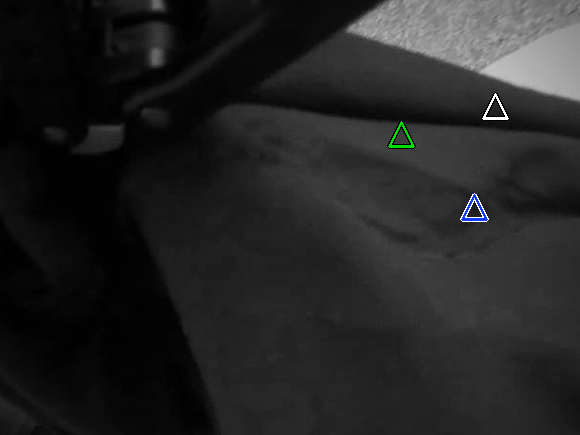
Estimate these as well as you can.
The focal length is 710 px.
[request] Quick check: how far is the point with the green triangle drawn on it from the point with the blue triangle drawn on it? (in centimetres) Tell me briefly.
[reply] Roughly 2.4 cm in a straight line.
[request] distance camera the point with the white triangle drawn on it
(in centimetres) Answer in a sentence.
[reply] It's 18.8 cm away.
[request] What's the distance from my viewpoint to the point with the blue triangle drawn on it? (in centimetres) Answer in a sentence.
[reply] I'd say 17.6 cm.
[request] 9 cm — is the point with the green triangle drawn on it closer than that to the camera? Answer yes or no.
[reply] no
